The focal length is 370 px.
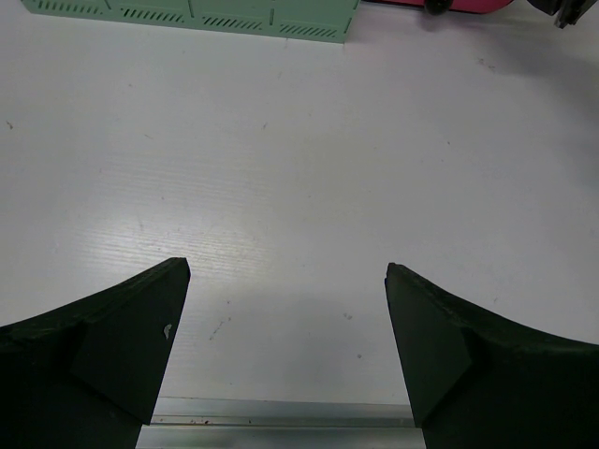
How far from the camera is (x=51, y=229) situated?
338mm

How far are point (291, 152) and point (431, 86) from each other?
184 millimetres

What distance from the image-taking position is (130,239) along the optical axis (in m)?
0.347

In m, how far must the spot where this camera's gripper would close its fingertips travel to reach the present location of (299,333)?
0.225

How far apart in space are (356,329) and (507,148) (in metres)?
0.273

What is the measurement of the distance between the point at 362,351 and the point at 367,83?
286 millimetres

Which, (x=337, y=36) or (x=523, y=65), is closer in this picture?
(x=337, y=36)

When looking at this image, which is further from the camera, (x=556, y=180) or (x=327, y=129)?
(x=556, y=180)

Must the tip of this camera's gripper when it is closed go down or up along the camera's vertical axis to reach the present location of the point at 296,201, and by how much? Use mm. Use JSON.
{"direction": "up", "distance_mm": 44}

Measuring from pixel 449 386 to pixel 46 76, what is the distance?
1.427 ft

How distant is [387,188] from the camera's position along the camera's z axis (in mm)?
392

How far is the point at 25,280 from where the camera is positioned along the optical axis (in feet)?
1.079

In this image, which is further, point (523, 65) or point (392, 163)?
point (523, 65)

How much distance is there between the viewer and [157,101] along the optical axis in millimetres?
370

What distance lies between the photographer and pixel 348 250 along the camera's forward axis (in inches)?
14.81

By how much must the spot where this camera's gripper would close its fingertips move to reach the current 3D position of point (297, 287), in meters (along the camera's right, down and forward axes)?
(0.004, 0.042, 0.214)

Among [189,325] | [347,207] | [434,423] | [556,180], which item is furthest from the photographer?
[556,180]

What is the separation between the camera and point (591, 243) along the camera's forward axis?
41.9 centimetres

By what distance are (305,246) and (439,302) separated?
274 millimetres

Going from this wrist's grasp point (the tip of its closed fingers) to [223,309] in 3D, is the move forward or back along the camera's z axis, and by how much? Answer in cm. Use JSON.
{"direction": "forward", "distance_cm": 20.1}

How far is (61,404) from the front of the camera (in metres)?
0.073

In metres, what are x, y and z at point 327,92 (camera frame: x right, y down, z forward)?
(0.030, -0.148, 0.398)

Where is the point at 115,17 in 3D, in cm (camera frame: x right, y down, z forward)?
(-18.6, -21.3, 36.8)

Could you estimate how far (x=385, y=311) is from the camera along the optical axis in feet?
1.222

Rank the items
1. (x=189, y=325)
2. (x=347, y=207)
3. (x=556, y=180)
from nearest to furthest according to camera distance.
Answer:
(x=189, y=325), (x=347, y=207), (x=556, y=180)

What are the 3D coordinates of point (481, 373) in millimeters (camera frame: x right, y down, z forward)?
(36, 28, 71)

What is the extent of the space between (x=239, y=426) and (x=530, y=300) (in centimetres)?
33.0
